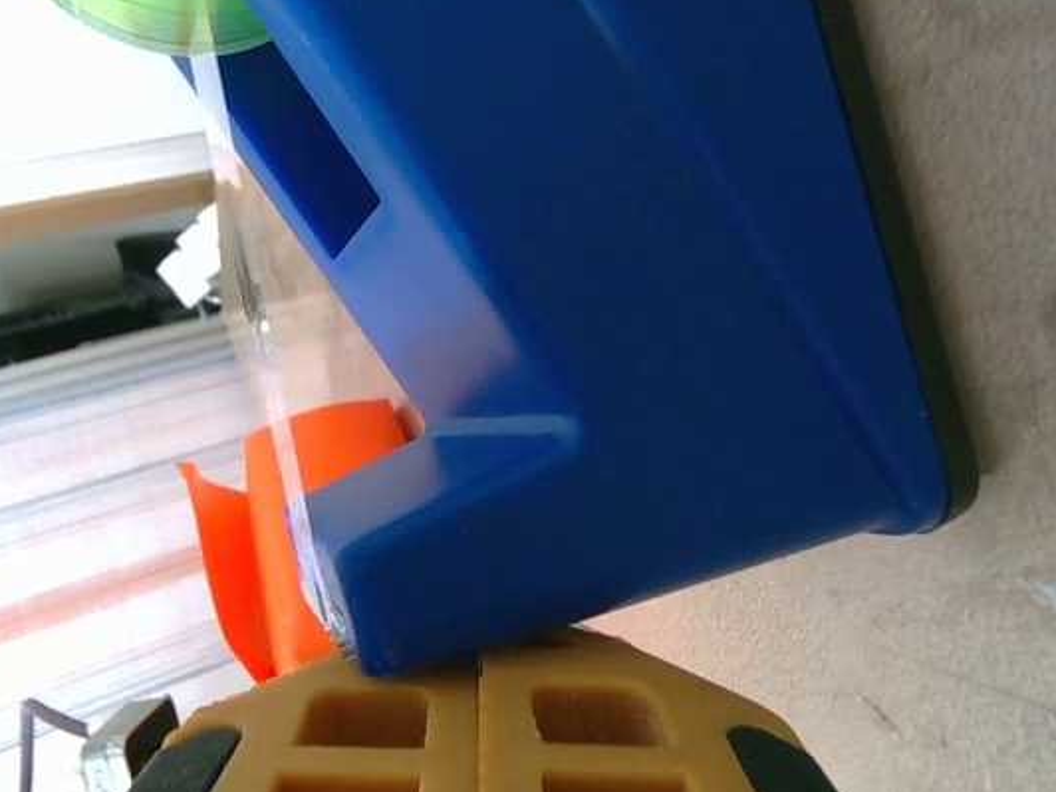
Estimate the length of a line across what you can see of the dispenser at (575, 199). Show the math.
True size ≈ 7.0 cm
Edge pixels: (320, 269), (879, 116)
Apparent size = √((879 - 320)² + (269 - 116)²) = 580 px
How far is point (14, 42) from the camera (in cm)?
50.5
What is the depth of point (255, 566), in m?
0.274
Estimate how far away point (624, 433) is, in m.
0.073
